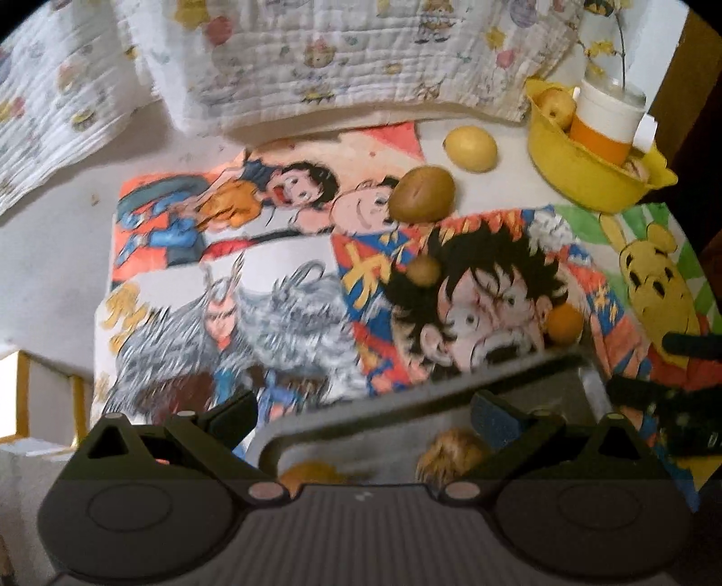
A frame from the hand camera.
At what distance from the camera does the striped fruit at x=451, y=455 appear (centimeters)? Roughly 18.9 centimeters.
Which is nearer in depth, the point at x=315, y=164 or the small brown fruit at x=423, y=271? It's the small brown fruit at x=423, y=271.
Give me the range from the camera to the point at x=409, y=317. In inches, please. It's 10.9 inches away.
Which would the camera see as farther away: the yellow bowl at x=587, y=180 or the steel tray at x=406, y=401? I'd go with the yellow bowl.
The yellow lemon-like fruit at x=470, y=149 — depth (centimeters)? About 33.1 centimeters.
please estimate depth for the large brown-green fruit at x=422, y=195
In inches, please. 11.4 inches from the camera.
